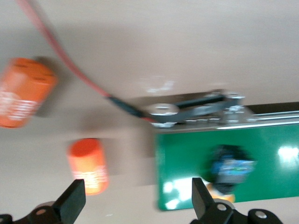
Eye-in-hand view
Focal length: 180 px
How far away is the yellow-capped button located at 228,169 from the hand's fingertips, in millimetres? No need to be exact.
132 mm
